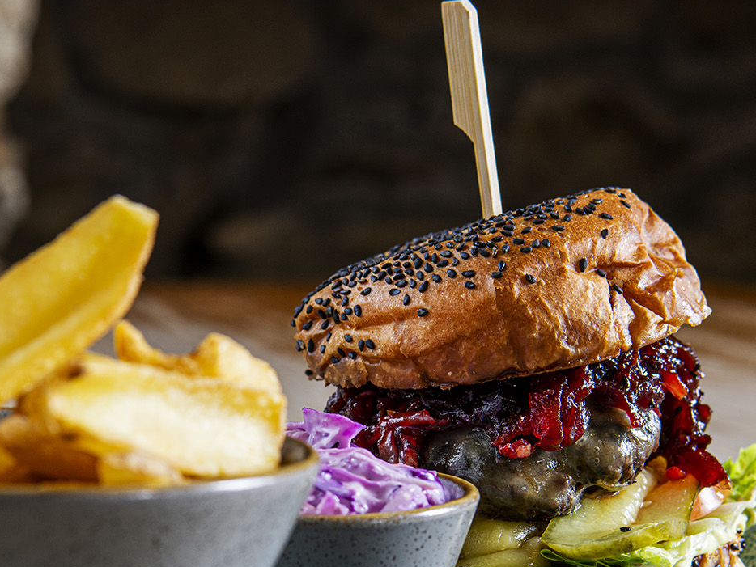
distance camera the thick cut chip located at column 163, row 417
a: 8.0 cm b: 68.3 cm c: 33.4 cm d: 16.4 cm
c
